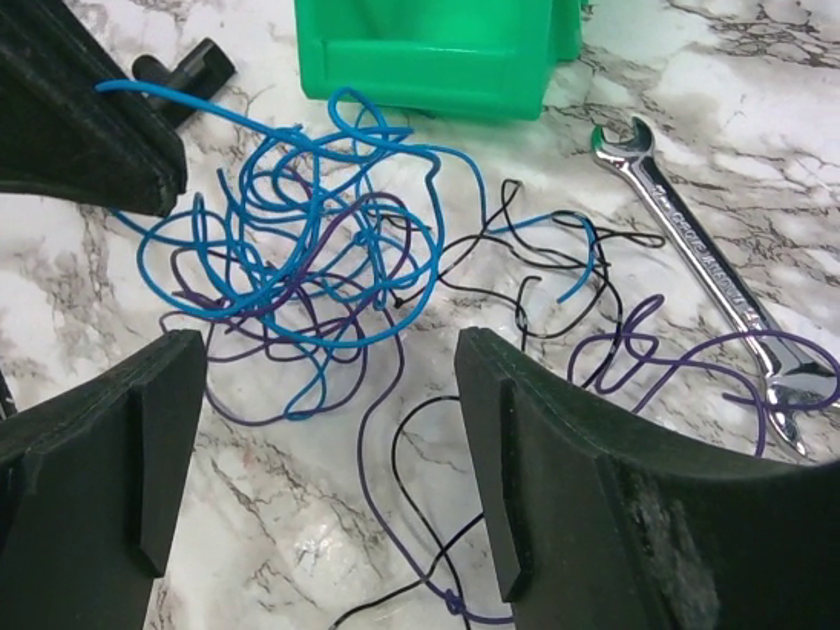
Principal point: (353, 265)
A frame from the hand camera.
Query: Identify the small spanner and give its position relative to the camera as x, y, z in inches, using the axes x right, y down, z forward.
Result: (5.7, 1.5, 7.7)
